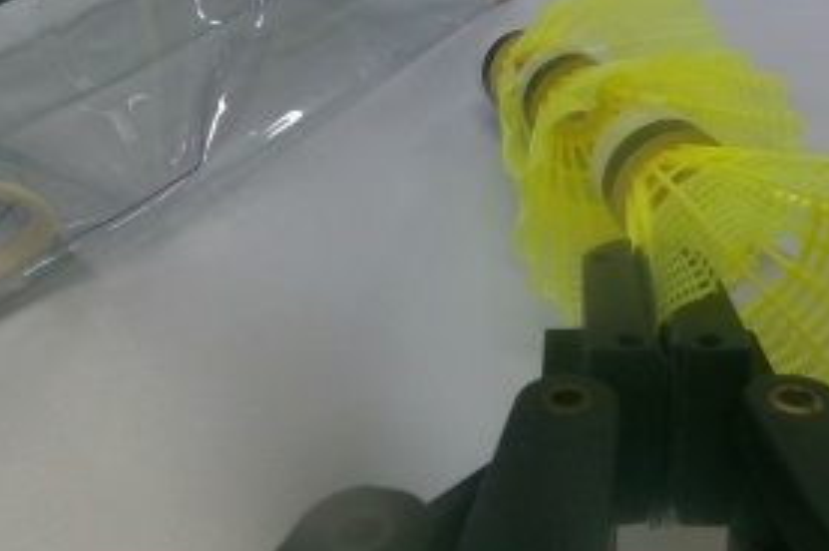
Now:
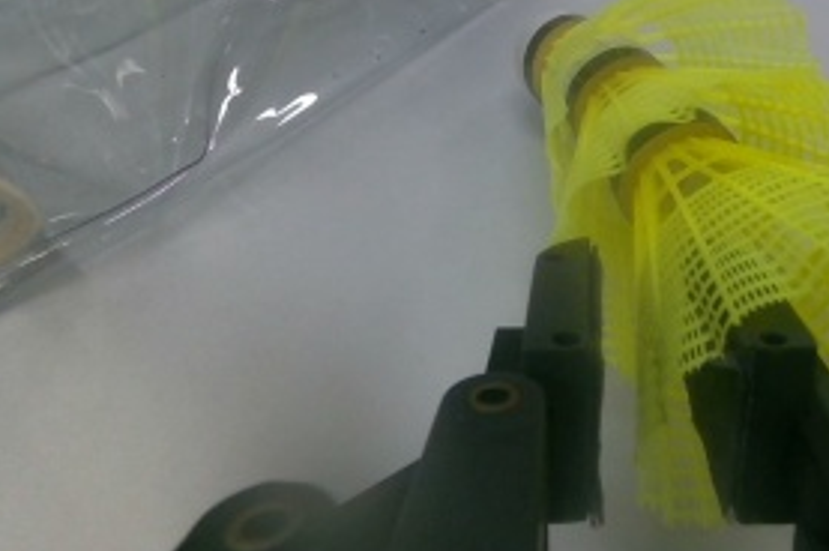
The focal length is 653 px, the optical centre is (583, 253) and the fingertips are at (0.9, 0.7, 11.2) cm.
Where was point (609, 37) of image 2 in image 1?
[553, 45]
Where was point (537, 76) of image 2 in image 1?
[494, 85]
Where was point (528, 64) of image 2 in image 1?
[486, 75]
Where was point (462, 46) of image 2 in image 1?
[431, 64]
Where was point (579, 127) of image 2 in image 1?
[534, 126]
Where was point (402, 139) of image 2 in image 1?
[376, 146]
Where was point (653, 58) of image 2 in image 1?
[592, 59]
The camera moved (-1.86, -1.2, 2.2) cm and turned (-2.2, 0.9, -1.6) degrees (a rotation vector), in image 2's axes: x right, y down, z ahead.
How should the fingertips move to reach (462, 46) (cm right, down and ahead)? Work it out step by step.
Match in image 1: (431, 64)
Lens distortion: small
Without the rotation = (431, 64) rotated by (2.2, -0.9, 1.6) degrees = (424, 31)
Disparity in x = 424 − 462 = -38 px
Pixels from centre = 424 − 583 = -159 px
Depth = (focal length × move right − pixels from centre × move ahead) ÷ disparity = (653 × (-1.86) − (-159) × 2.2) ÷ (-38) = (-1214.58 − (-349.8)) ÷ (-38) = -864.78 ÷ (-38) = 22.8 cm
Right of the camera = (x − centre x) × depth ÷ focal length = (462 − 583) × 22.8 ÷ 653 = -4.2 cm
Down from the camera = (y − centre y) × depth ÷ focal length = (46 − 253) × 22.8 ÷ 653 = -7.2 cm
Offset = (right, down, depth) − fingertips = (-4.2, -7.2, 22.8) − (0.9, 0.7, 11.2) = (-5.1, -7.9, 11.6) cm
Would closing now pinch that exact spot? no
